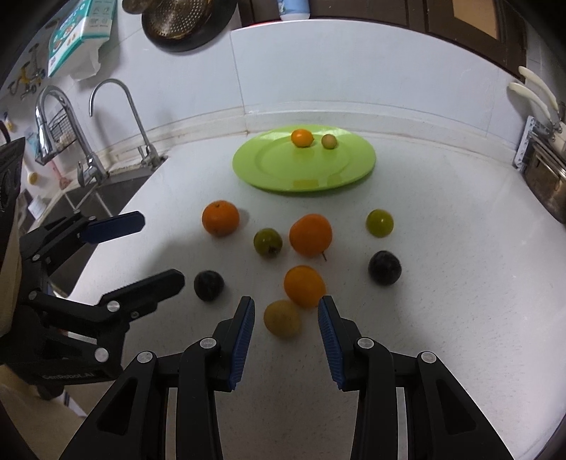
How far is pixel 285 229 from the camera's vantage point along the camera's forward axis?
0.773 feet

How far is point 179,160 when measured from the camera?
1.337 feet

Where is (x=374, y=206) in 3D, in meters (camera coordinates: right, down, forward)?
(0.108, -0.045, 0.247)

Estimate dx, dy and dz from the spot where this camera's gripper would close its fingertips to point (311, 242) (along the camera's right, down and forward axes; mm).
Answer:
(20, -37, 57)

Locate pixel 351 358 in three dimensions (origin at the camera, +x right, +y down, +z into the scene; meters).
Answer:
(0.024, 0.043, 0.071)

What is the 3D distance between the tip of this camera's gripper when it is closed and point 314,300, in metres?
0.04

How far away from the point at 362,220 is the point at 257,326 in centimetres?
15.7

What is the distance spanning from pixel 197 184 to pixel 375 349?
0.34 meters

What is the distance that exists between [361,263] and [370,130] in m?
0.34

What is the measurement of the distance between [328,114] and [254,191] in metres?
0.25

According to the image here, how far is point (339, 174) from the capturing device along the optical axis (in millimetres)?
273

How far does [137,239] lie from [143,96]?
41.9 centimetres

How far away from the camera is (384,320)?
15.9 cm

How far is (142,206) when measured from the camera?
1.024ft

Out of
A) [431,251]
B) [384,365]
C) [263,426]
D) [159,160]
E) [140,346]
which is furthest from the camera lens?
[159,160]

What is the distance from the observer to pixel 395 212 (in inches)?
9.30

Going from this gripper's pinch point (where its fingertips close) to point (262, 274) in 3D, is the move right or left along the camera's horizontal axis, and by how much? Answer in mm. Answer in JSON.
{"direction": "left", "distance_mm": 23}

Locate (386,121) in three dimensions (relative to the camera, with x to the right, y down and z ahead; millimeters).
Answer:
(209, -253, 365)

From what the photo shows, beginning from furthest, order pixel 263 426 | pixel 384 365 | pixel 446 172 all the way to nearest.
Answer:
1. pixel 446 172
2. pixel 263 426
3. pixel 384 365

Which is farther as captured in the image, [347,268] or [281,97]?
[281,97]

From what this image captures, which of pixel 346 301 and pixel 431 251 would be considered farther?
pixel 431 251

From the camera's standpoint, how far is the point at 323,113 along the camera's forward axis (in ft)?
1.26

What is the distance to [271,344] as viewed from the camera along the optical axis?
15.9 centimetres

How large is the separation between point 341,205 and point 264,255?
11.4 centimetres

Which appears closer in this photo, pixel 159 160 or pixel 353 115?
pixel 353 115

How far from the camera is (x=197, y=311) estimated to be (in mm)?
182

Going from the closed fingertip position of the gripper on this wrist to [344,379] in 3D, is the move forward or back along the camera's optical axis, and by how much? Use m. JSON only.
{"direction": "back", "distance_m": 0.065}
